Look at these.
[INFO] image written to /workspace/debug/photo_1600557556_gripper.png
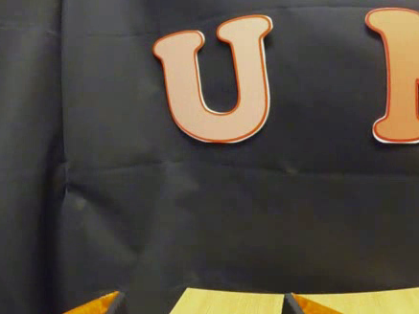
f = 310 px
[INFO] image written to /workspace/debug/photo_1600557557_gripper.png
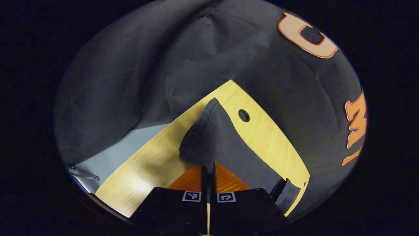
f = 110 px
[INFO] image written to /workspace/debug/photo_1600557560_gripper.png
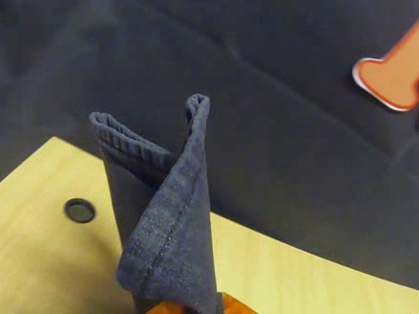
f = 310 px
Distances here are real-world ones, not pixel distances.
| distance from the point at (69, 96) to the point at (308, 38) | 457 mm |
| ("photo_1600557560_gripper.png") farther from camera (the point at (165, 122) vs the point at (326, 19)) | The point at (165, 122) |
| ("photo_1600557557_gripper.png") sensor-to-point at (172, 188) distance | 70 mm |
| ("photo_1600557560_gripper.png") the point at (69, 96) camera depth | 561 mm |
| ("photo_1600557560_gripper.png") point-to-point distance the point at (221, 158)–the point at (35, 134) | 433 mm |
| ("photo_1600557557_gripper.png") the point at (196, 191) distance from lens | 69 mm |
